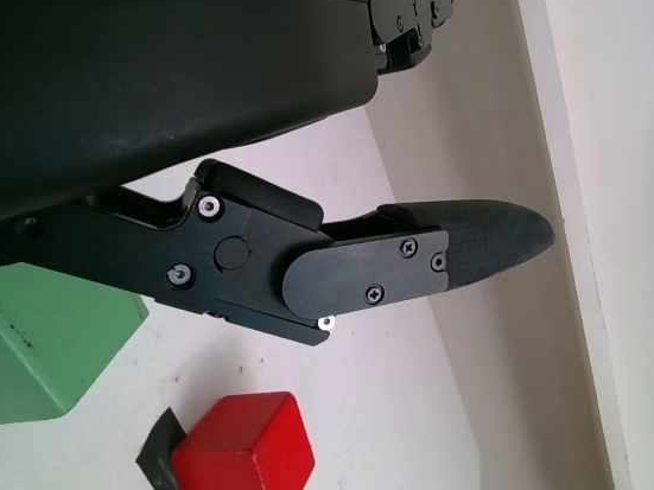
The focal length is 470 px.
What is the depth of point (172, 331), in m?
0.226
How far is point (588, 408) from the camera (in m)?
0.721
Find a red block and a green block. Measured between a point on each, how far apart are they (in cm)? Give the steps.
Red block: at (248, 445), depth ≈ 19.6 cm
Green block: at (40, 330), depth ≈ 11.9 cm
Difference in the image plane ≈ 8.0 cm
Depth difference = 19.6 - 11.9 = 7.7 cm
Distance = √(difference in the image plane² + depth difference²) = √(8.0² + 7.7²) = 11.1 cm
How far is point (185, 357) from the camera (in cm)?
22.9
